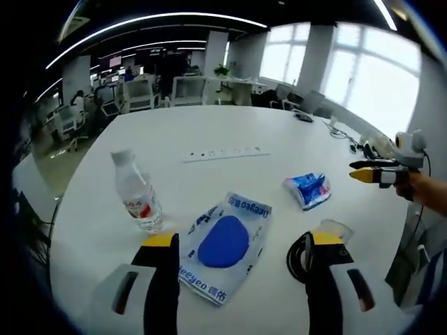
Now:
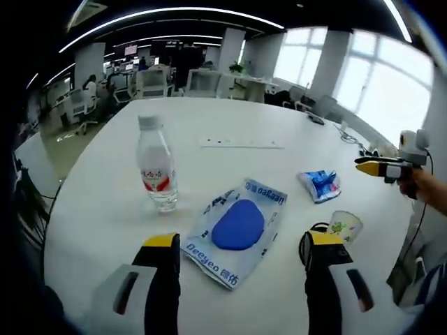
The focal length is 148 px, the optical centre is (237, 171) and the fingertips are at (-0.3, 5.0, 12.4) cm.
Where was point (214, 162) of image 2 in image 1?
[198, 178]
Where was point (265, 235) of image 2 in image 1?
[251, 250]
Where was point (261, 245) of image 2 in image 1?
[247, 261]
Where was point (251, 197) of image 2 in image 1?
[235, 212]
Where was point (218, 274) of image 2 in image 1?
[206, 291]
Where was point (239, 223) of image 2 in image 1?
[224, 240]
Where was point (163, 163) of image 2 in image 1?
[142, 192]
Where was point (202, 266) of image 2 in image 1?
[190, 286]
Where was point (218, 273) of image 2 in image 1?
[206, 290]
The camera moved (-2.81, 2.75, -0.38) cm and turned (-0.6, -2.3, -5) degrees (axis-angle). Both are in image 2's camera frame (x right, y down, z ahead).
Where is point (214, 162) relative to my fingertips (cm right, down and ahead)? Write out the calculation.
Match in image 1: (198, 178)
Lens distortion: small
Without the rotation = (198, 178) rotated by (0.6, 2.3, 5) degrees = (204, 173)
Disparity in y = 173 − 162 = 11 px
Pixels from centre = 173 − 171 = 2 px
Depth = (focal length × move down − pixels from centre × move ahead) ÷ disparity = (148 × 2.75 − 2 × (-0.38)) ÷ 11 = (407 − (-0.76)) ÷ 11 = 407.76 ÷ 11 = 37.1 cm
Right of the camera = (x − centre x) × depth ÷ focal length = (214 − 237) × 37.1 ÷ 148 = -5.8 cm
Down from the camera = (y − centre y) × depth ÷ focal length = (162 − 171) × 37.1 ÷ 148 = -2.3 cm
From the fingertips = (right, down, depth) − fingertips = (-5.8, -2.3, 37.1) − (-0.3, 5.0, 12.4) = (-5.5, -7.3, 24.7) cm
If I closed now, would that point be between the fingertips? no
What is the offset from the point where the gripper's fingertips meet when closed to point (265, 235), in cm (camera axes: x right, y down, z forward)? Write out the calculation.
Match in image 1: (251, 250)
Lens distortion: too large to triangulate
Depth by eye ≈ 23.8 cm
Right of the camera ≈ 4.9 cm
Down from the camera ≈ 11.1 cm
From the fingertips = (right, down, depth) − fingertips = (4.9, 11.1, 23.8) − (-0.3, 5.0, 12.4) = (5.2, 6.1, 11.4) cm
If I closed now, would that point be between the fingertips? no
